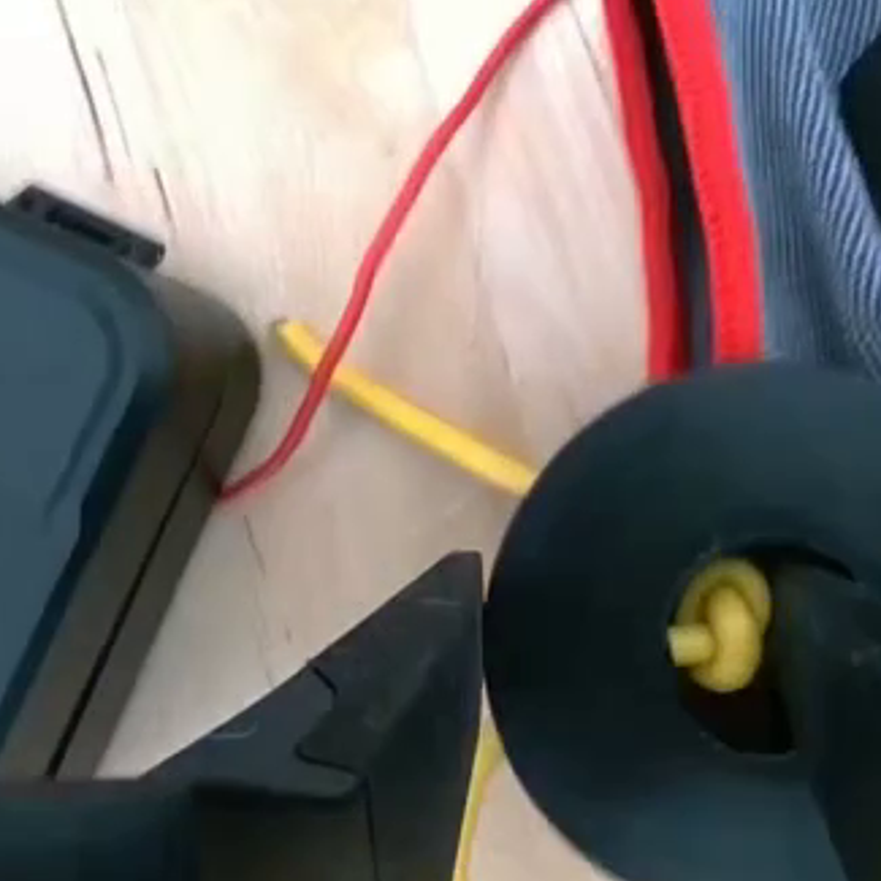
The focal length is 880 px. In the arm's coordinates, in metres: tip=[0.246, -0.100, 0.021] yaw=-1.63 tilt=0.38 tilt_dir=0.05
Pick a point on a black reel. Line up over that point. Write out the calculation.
Black reel: pixel (768, 627)
Spot straight below the gripper: (637, 593)
Error right in the picture ≈ 0.015 m
Error up in the picture ≈ -0.003 m
Picture right, in the arm's axes = (cos(yaw), sin(yaw)) = (cos(-1.63), sin(-1.63)) = (-0.059, -0.998)
Picture up, in the arm's axes = (-sin(yaw), cos(yaw)) = (0.998, -0.059)
Move = error right × picture right + error up × picture up = 0.015 × (-0.059, -0.998) + (-0.003) × (0.998, -0.059) = (-0.004, -0.015) m
Target = tip + move = (0.246, -0.100) + (-0.004, -0.015) = (0.242, -0.115) m
Length of the move = √((-0.004)² + (-0.015)²) = 0.016 m
Lined up before moving (within 0.02 m)? 0.016 < 0.02, so yes
